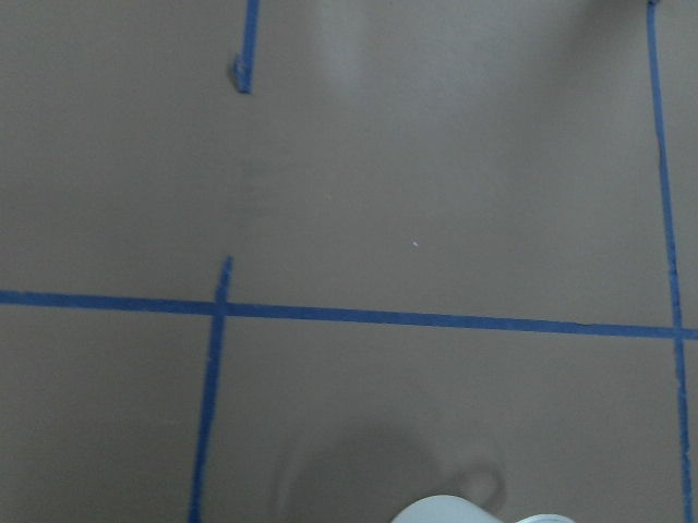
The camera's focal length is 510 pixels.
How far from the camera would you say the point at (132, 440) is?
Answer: 34.1 cm
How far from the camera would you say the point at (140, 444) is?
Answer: 34.2 cm
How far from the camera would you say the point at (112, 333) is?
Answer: 34.9 cm
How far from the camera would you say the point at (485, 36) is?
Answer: 46.0 cm
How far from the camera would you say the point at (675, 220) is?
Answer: 47.1 cm
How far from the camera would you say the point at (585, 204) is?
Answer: 45.2 cm
